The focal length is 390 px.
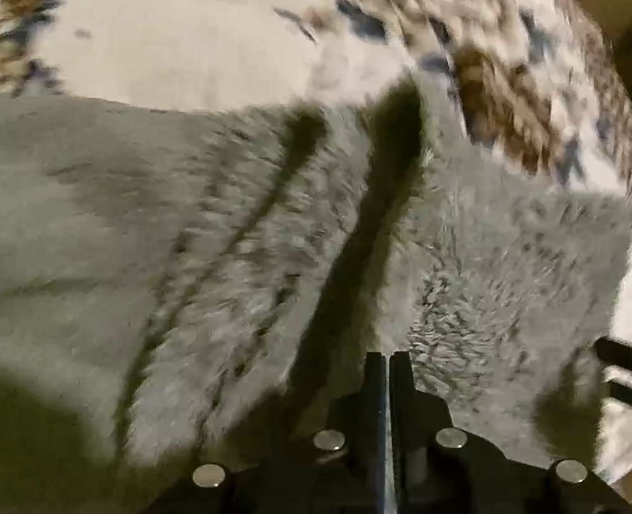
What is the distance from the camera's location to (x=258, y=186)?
195mm

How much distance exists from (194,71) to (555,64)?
0.408m

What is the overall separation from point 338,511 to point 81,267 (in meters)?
0.163

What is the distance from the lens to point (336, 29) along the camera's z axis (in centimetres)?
25.1

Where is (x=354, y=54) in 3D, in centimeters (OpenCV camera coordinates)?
(2.3, -14.6, 25.0)

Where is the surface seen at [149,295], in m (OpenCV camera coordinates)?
(-0.084, 0.018, 0.178)

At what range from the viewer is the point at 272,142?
20.0 centimetres

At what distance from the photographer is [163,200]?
0.606 ft

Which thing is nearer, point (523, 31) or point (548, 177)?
point (548, 177)

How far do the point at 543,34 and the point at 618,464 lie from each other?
1.778 feet

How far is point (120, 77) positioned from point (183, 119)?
0.178 feet

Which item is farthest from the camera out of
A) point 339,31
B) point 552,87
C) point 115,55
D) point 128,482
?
point 552,87

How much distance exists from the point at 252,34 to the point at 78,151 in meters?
0.136

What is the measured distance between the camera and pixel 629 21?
103.6 cm

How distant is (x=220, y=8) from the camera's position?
22.3cm

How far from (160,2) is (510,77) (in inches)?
12.23

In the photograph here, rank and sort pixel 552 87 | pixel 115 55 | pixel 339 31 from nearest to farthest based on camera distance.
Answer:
pixel 115 55, pixel 339 31, pixel 552 87

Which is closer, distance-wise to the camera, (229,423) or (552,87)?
(229,423)

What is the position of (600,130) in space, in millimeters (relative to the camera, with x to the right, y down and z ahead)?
(341, -160, 358)

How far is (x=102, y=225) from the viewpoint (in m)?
0.173

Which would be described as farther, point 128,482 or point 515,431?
point 515,431

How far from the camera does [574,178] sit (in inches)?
11.85

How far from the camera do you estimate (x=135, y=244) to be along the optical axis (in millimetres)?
180
